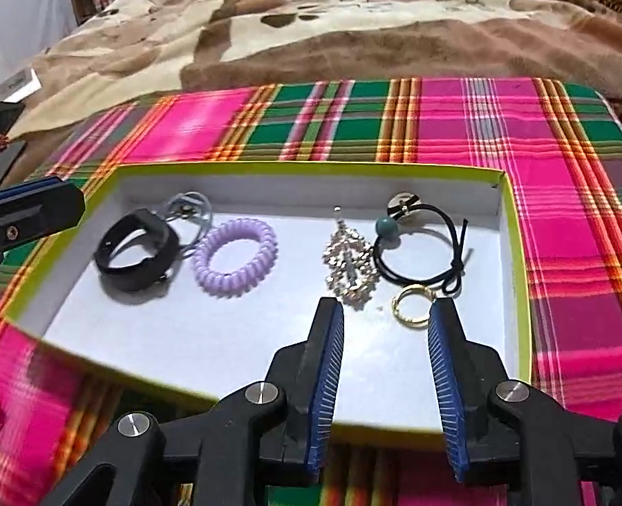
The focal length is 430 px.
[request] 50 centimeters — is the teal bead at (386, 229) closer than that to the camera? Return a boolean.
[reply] true
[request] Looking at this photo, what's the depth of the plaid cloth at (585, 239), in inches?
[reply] 8.3 inches
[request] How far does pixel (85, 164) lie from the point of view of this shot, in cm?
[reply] 38.8 centimeters
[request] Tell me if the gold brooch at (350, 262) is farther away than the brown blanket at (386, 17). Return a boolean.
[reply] false
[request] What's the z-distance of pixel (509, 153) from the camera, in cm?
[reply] 27.9 centimeters
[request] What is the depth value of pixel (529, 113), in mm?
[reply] 314 millimeters
